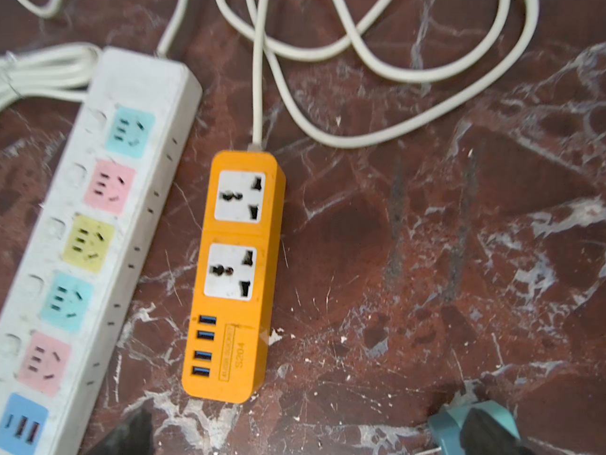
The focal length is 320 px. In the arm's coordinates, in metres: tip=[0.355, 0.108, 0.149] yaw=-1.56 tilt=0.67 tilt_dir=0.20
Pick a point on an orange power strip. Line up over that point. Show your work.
Orange power strip: pixel (235, 275)
Where the gripper would land: (329, 353)
Error right in the picture ≈ -0.061 m
Error up in the picture ≈ 0.052 m
Picture right, in the arm's axes = (cos(yaw), sin(yaw)) = (cos(-1.56), sin(-1.56)) = (0.011, -1.000)
Picture up, in the arm's axes = (-sin(yaw), cos(yaw)) = (1.000, 0.011)
Move = error right × picture right + error up × picture up = -0.061 × (0.011, -1.000) + 0.052 × (1.000, 0.011) = (0.051, 0.062) m
Goal = tip + move = (0.355, 0.108) + (0.051, 0.062) = (0.406, 0.170) m
Distance to move = √(0.051² + 0.062²) = 0.080 m
Lined up to begin with (within 0.02 m)? 0.080 ≥ 0.02, so no
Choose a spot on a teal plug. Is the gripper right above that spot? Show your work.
Teal plug: pixel (449, 446)
Where the gripper would land: (329, 353)
Error right in the picture ≈ 0.073 m
Error up in the picture ≈ -0.045 m
Picture right, in the arm's axes = (cos(yaw), sin(yaw)) = (cos(-1.56), sin(-1.56)) = (0.011, -1.000)
Picture up, in the arm's axes = (-sin(yaw), cos(yaw)) = (1.000, 0.011)
Move = error right × picture right + error up × picture up = 0.073 × (0.011, -1.000) + (-0.045) × (1.000, 0.011) = (-0.044, -0.073) m
Goal = tip + move = (0.355, 0.108) + (-0.044, -0.073) = (0.311, 0.035) m
Distance to move = √((-0.044)² + (-0.073)²) = 0.085 m
Lined up (within 0.02 m)? 0.085 ≥ 0.02, so no
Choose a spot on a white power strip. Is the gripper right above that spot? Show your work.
White power strip: pixel (83, 260)
Where the gripper would land: (329, 353)
Error right in the picture ≈ -0.176 m
Error up in the picture ≈ 0.064 m
Picture right, in the arm's axes = (cos(yaw), sin(yaw)) = (cos(-1.56), sin(-1.56)) = (0.011, -1.000)
Picture up, in the arm's axes = (-sin(yaw), cos(yaw)) = (1.000, 0.011)
Move = error right × picture right + error up × picture up = -0.176 × (0.011, -1.000) + 0.064 × (1.000, 0.011) = (0.062, 0.177) m
Goal = tip + move = (0.355, 0.108) + (0.062, 0.177) = (0.417, 0.285) m
Distance to move = √(0.062² + 0.177²) = 0.188 m
Lined up (within 0.02 m)? 0.188 ≥ 0.02, so no
